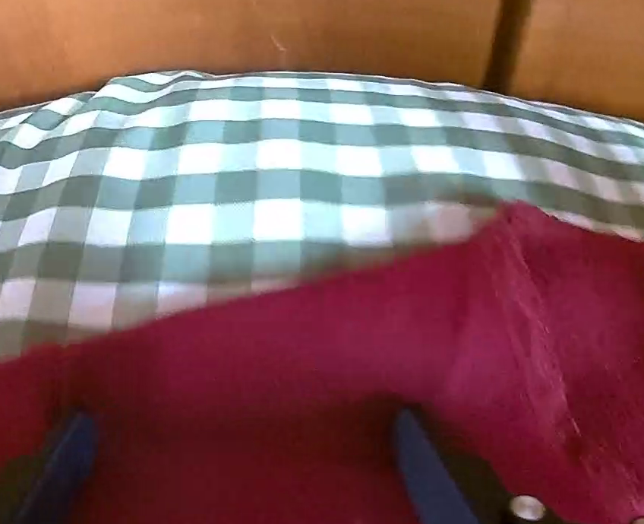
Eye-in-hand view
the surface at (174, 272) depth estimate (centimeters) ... 14.2
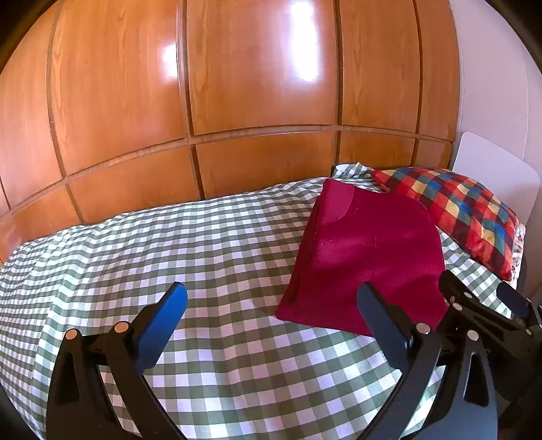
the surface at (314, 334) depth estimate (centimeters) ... 20.3
